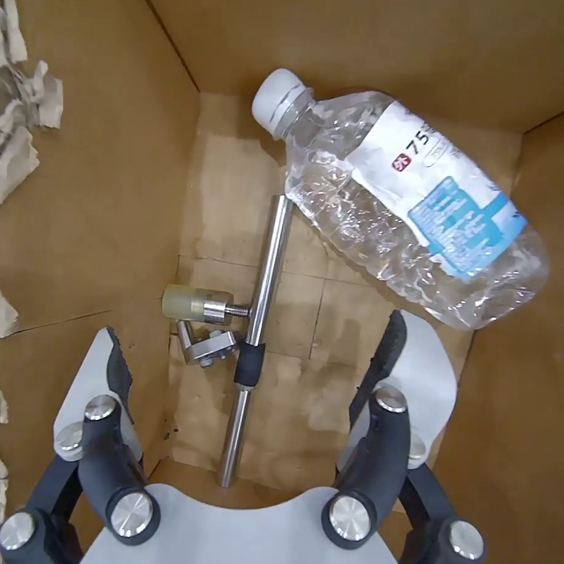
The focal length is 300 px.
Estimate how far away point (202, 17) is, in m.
0.134
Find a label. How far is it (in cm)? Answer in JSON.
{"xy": [453, 208], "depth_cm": 14.3}
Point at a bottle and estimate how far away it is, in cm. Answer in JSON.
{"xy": [384, 186], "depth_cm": 15.2}
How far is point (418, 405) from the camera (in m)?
0.081
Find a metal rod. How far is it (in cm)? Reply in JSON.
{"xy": [280, 215], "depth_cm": 19.7}
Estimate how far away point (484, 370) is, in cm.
18.1
